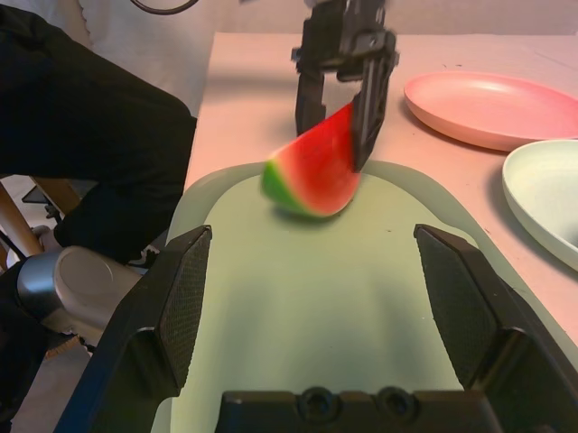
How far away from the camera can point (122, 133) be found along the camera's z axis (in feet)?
1.68

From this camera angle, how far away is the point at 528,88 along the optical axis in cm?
41.7

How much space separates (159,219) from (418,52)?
1.626 ft

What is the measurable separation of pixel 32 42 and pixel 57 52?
31 millimetres

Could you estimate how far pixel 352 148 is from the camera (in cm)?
25.7

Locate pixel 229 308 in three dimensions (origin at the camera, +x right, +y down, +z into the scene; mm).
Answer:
(-32, 54, 209)

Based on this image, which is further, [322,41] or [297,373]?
[322,41]

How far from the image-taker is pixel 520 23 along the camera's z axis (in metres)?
0.82

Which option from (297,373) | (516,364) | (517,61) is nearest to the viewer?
(516,364)

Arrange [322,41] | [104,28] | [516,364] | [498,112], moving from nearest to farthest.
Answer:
[516,364] < [322,41] < [498,112] < [104,28]

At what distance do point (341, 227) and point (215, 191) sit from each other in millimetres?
104

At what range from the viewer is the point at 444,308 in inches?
4.16

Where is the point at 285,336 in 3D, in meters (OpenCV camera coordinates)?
(0.001, 0.067, 0.196)

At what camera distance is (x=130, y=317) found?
81 millimetres

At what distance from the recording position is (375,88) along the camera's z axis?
0.829ft

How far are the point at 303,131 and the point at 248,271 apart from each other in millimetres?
139

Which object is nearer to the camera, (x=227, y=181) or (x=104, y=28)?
(x=227, y=181)

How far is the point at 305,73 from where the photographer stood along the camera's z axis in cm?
29.5

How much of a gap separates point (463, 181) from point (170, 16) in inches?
32.35

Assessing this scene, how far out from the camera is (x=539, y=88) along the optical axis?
0.41 meters

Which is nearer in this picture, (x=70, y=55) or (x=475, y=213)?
(x=475, y=213)

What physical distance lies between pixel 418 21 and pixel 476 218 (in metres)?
0.74

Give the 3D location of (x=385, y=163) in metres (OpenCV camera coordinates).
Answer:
(0.091, -0.047, 0.320)
